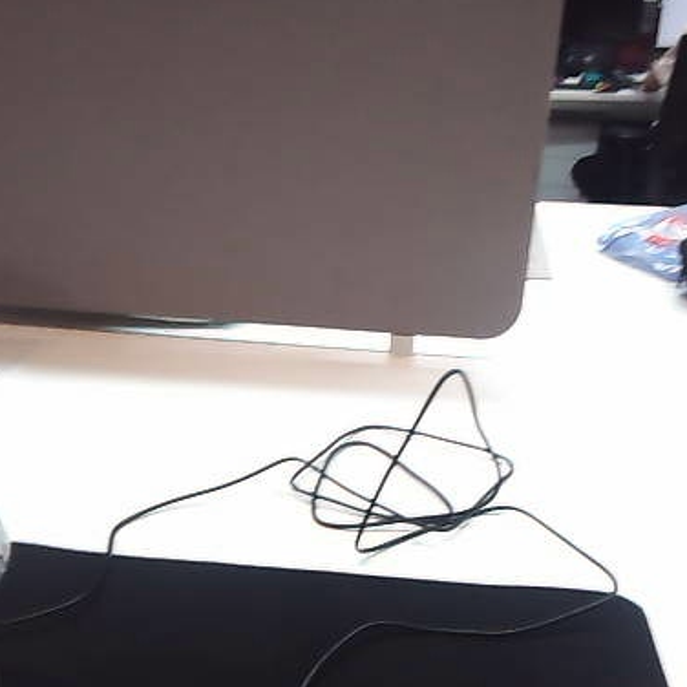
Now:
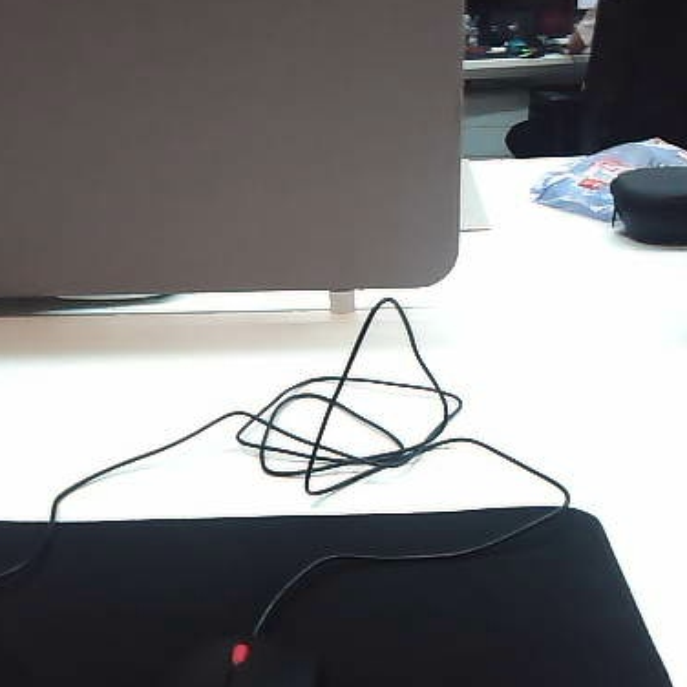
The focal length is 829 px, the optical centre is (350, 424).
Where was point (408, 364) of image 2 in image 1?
[463, 421]
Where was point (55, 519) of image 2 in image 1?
[112, 551]
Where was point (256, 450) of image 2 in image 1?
[308, 498]
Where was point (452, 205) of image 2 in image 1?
[518, 261]
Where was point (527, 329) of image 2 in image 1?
[583, 393]
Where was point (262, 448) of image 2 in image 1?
[314, 497]
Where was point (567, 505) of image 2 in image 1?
[615, 592]
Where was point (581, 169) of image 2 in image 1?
[651, 224]
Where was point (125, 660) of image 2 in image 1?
out of view
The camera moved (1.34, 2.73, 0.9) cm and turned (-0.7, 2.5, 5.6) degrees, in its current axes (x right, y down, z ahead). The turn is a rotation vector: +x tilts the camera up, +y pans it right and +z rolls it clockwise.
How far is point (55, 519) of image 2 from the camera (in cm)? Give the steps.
Match in image 1: (112, 551)
Lens distortion: small
Without the rotation = (112, 551) rotated by (0.7, -2.5, -5.6) degrees = (86, 567)
Disparity in y = 567 - 519 = 48 px
Pixels from centre = 567 - 424 = 143 px
Depth = (focal length * move down - pixels from centre * move ahead) / disparity = (829 * 2.73 - 143 * 0.9) / 48 = (2263.17 - 128.7) / 48 = 2134.47 / 48 = 44.5 cm
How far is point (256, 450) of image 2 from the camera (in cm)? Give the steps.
Match in image 1: (308, 498)
Lens distortion: small
Without the rotation = (308, 498) rotated by (0.7, -2.5, -5.6) degrees = (279, 494)
Disparity in y = 494 - 450 = 44 px
Pixels from centre = 494 - 424 = 70 px
Depth = (focal length * move down - pixels from centre * move ahead) / disparity = (829 * 2.73 - 70 * 0.9) / 44 = (2263.17 - 63) / 44 = 2200.17 / 44 = 50.0 cm
